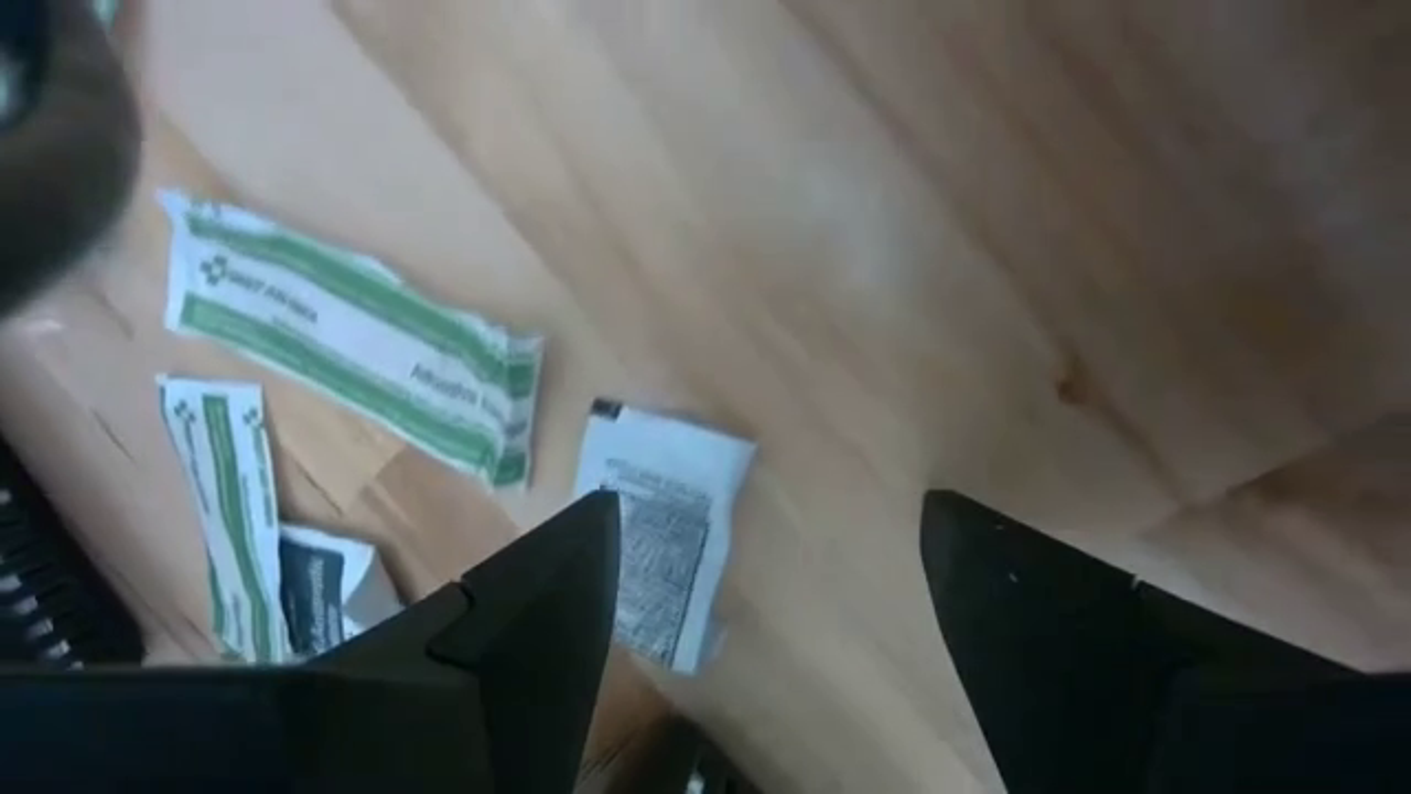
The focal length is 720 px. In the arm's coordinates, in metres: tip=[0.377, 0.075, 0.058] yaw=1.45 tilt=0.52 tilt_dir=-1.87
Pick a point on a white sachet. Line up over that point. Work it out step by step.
White sachet: pixel (662, 532)
Going straight down, the gripper lands at: (803, 505)
Error right in the picture ≈ -0.019 m
Error up in the picture ≈ -0.005 m
Picture right, in the arm's axes = (cos(yaw), sin(yaw)) = (cos(1.45), sin(1.45)) = (0.121, 0.993)
Picture up, in the arm's axes = (-sin(yaw), cos(yaw)) = (-0.993, 0.121)
Move = error right * picture right + error up * picture up = -0.019 * (0.121, 0.993) + (-0.005) * (-0.993, 0.121) = (0.003, -0.019) m
Target = tip + move = (0.377, 0.075) + (0.003, -0.019) = (0.380, 0.056) m
Distance to move = sqrt(0.003^2 + (-0.019)^2) = 0.019 m
Already lined up (within 0.02 m)? 0.019 < 0.02, so yes
